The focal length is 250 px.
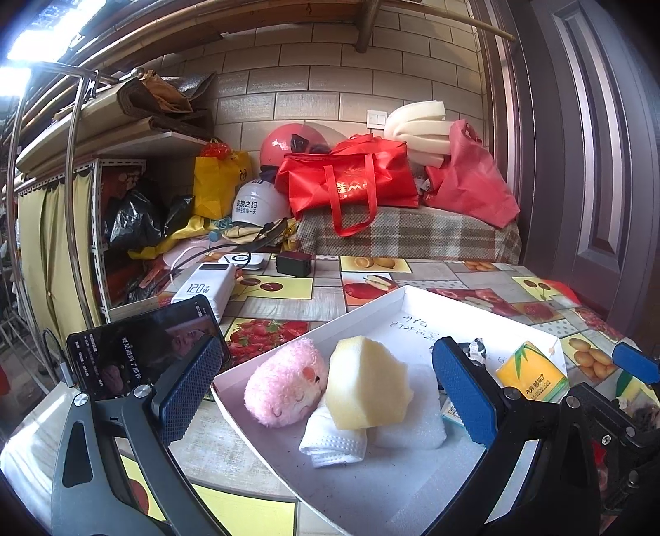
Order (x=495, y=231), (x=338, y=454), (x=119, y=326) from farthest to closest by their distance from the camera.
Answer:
(x=495, y=231) > (x=119, y=326) > (x=338, y=454)

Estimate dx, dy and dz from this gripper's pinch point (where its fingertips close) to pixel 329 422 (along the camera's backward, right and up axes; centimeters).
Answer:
(-1.4, 0.2, -6.5)

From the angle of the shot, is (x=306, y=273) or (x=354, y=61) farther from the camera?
(x=354, y=61)

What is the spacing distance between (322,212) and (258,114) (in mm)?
607

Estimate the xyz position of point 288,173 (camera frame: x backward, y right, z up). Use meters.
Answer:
(-0.692, -0.111, 0.277)

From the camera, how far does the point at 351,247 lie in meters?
0.731

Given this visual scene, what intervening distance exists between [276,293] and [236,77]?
1053 millimetres

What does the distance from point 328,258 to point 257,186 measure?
41.5cm

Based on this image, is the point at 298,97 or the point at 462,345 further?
the point at 298,97

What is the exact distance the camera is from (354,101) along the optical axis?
88.8cm

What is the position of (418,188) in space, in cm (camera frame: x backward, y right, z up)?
(-83.9, 32.9, 29.2)

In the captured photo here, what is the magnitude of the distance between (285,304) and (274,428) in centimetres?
22.9

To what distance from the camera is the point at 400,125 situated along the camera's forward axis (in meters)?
0.697

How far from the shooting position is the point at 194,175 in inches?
28.51

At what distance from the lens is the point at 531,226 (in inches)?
25.44

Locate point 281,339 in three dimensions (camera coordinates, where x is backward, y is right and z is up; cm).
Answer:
(-29.3, -5.5, -8.4)

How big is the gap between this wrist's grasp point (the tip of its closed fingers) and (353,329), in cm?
16.2

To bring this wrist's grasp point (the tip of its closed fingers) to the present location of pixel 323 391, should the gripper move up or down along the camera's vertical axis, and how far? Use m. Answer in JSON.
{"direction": "down", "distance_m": 0.056}

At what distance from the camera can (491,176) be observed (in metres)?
0.626

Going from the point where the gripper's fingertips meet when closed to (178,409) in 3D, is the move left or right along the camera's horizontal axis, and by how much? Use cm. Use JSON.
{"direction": "left", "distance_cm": 4.9}

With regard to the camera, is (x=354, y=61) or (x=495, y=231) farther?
(x=354, y=61)

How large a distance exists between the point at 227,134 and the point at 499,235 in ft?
3.656

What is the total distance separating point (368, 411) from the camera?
126mm

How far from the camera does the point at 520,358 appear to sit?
0.184 metres

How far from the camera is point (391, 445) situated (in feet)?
0.500

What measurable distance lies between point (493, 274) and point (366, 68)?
965 mm

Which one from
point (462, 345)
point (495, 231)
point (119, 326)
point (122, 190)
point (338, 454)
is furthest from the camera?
point (122, 190)
